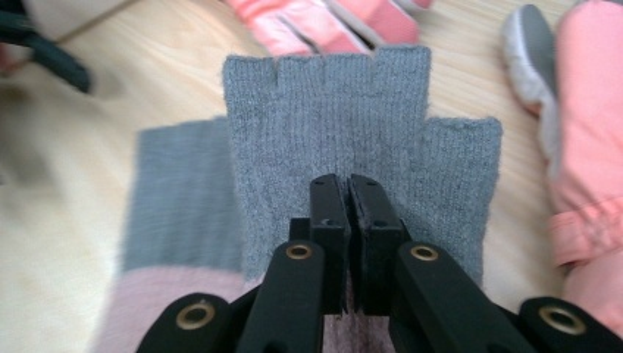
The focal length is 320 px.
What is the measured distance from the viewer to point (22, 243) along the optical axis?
18.7 cm

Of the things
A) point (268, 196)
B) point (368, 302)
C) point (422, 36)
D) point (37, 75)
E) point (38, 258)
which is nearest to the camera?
point (368, 302)

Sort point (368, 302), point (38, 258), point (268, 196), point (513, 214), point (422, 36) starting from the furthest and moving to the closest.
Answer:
point (422, 36)
point (38, 258)
point (513, 214)
point (268, 196)
point (368, 302)

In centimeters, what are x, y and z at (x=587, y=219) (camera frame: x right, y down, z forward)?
(10.9, 1.7, 12.5)

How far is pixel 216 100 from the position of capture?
223 millimetres

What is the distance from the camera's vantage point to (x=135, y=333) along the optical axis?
0.507 feet

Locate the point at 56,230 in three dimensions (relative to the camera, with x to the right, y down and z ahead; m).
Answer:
(-0.151, 0.031, 0.188)

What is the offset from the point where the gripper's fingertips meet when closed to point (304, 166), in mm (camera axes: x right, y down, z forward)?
(-11, -13, 20)

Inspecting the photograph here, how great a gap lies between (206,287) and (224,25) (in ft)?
0.690

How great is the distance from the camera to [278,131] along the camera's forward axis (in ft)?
0.442

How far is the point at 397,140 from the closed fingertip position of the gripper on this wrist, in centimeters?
3.7

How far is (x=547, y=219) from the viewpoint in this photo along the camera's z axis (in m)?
0.155

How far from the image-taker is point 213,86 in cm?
23.0

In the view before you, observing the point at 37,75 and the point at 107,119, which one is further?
the point at 37,75

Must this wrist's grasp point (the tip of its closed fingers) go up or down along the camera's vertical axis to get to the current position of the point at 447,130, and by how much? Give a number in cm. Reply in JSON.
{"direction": "up", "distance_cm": 2.6}

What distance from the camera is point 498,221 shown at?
0.158 m

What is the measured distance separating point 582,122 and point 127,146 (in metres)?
0.251

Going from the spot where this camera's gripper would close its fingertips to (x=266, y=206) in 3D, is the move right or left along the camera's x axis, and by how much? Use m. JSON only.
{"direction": "left", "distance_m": 0.027}

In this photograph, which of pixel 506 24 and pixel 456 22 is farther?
pixel 456 22

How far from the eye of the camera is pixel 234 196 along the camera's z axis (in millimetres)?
172

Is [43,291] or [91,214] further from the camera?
[91,214]

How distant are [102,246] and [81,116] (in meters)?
0.111

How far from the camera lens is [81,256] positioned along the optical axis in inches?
7.00

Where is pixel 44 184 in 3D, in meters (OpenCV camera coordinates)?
(-0.173, 0.005, 0.206)

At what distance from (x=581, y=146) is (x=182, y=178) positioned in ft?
0.628

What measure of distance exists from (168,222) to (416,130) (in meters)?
0.134
